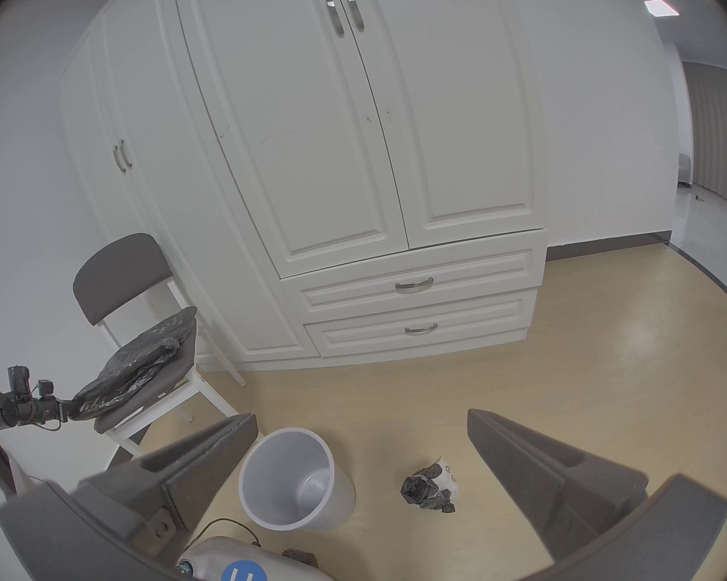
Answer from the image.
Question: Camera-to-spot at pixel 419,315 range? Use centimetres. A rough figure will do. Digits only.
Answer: 72

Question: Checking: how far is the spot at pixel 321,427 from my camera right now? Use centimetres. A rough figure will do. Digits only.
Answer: 70

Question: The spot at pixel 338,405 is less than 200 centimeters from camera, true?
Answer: yep

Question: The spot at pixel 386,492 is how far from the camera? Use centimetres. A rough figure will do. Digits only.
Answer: 48

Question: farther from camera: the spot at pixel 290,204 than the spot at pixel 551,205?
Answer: nope

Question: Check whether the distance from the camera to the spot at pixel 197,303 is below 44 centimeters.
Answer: nope

